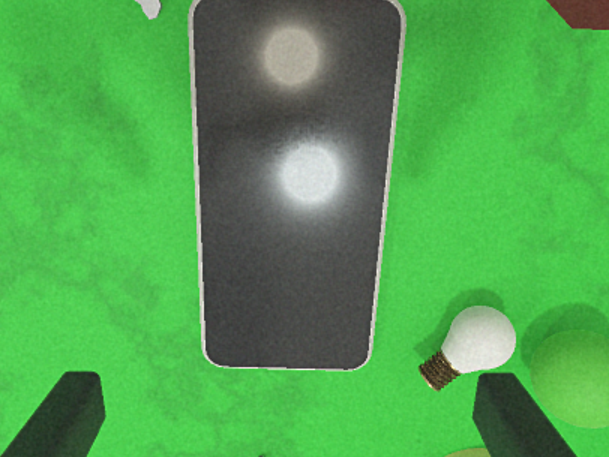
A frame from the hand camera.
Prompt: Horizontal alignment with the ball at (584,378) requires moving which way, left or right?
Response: right

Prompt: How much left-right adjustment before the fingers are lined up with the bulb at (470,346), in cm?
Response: right by 7.4 cm

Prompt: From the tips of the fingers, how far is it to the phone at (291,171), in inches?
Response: approximately 3.8 in

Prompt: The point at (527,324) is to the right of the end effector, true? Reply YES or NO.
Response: YES

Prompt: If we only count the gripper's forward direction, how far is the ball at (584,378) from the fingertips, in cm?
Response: approximately 6.8 cm

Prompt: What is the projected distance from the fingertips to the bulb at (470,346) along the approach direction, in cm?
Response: approximately 7.9 cm

